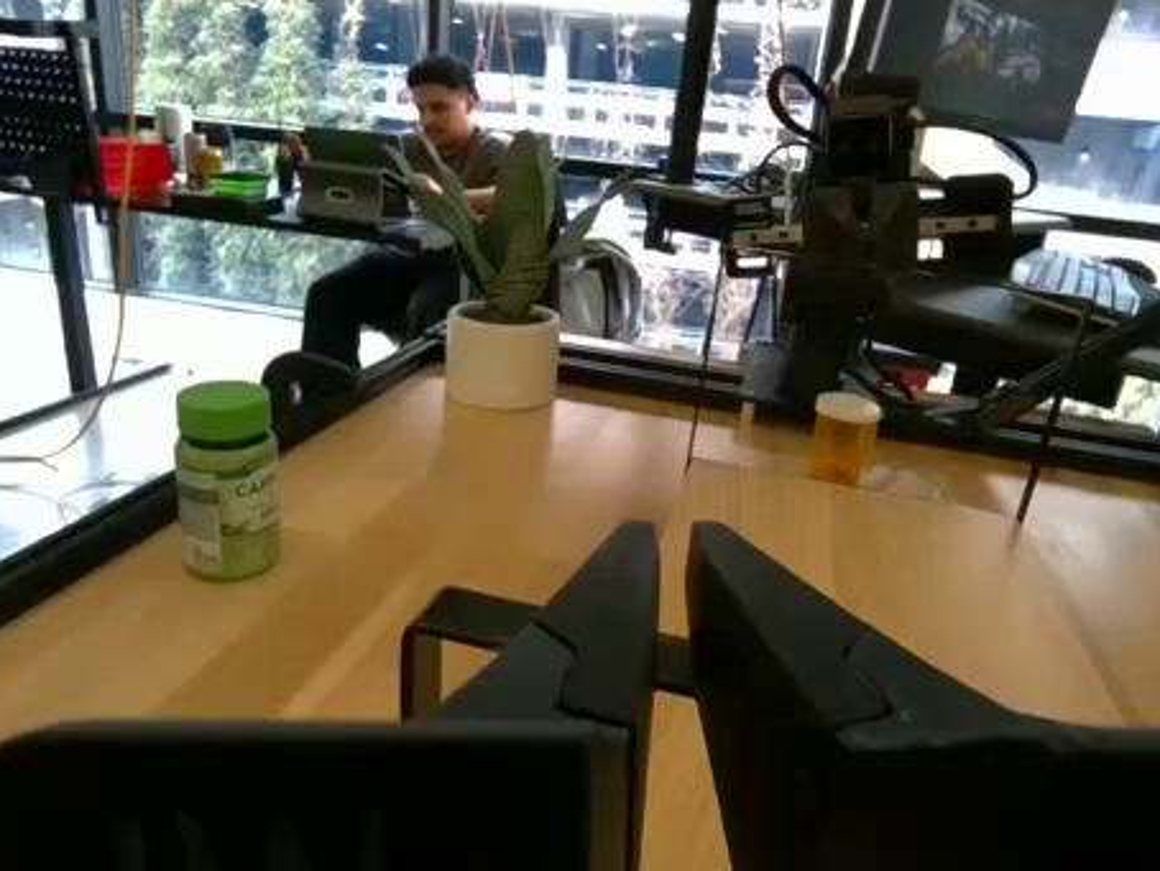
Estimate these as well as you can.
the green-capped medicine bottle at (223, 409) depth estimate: 40.6 centimeters
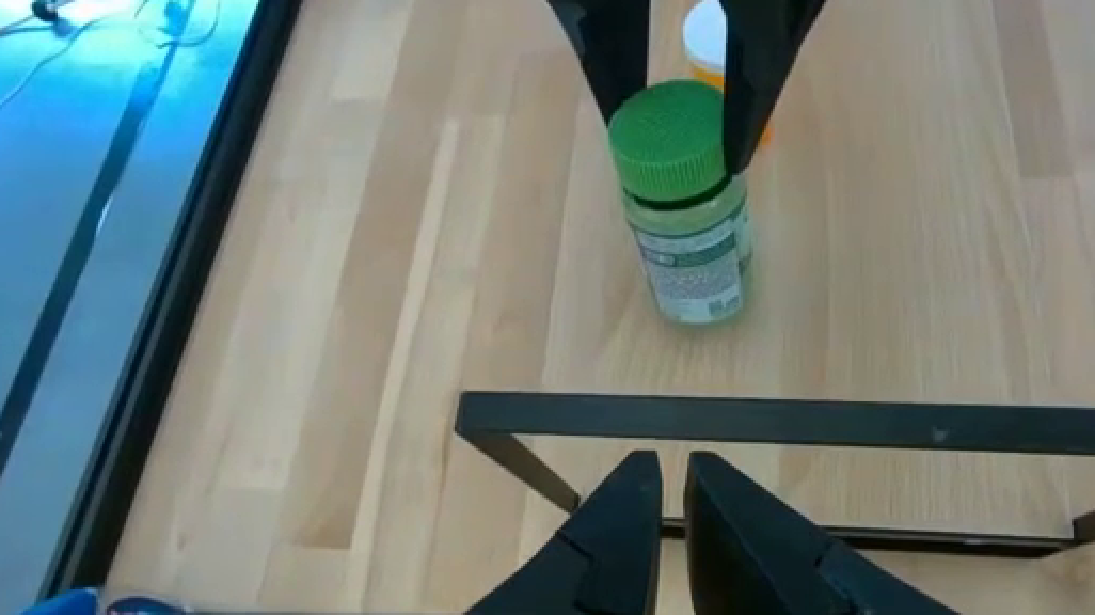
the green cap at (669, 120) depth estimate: 23.8 centimeters
